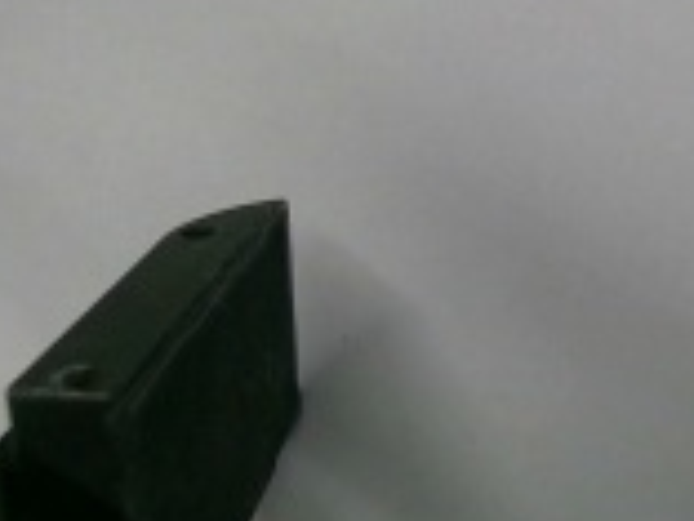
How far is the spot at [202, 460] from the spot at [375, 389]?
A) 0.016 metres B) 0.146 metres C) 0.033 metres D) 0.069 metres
C
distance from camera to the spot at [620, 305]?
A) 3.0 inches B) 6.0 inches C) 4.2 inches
C
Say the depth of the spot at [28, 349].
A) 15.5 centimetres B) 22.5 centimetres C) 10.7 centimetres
C
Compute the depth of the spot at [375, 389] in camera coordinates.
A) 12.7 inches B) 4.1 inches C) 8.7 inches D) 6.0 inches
B
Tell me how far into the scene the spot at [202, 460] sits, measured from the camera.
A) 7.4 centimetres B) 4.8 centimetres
A
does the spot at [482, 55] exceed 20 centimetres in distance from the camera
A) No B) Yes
A
